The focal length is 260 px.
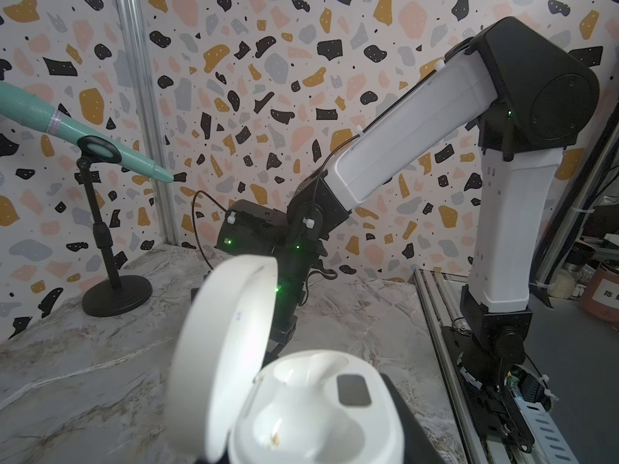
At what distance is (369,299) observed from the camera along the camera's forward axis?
58.3 cm

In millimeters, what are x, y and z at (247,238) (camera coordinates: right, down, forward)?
(-78, 10, 332)

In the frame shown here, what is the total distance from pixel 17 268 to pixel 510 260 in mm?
773

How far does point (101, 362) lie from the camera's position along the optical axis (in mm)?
403

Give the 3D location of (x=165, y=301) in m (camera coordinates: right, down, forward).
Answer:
(-0.296, 0.136, 0.538)

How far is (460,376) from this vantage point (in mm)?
402

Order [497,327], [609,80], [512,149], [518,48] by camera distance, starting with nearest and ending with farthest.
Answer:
[518,48] < [512,149] < [497,327] < [609,80]

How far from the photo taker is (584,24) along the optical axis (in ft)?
1.58

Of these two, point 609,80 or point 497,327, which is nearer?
point 497,327

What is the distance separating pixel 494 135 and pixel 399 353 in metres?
0.35

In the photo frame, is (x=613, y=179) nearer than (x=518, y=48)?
No

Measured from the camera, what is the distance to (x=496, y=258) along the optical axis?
320 millimetres

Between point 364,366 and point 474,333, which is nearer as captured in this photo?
point 364,366

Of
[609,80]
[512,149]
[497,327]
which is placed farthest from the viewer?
[609,80]

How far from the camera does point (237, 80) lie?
2.110ft

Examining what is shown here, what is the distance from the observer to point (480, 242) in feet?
1.12

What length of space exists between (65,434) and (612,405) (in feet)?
2.55

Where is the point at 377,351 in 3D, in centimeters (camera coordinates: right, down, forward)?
(12.3, 20.1, 45.1)

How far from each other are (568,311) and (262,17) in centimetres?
93.6

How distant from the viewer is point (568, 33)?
491 millimetres

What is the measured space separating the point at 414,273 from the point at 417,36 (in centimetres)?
51.6

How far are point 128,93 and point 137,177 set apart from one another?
0.595 feet

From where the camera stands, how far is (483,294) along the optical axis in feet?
1.13
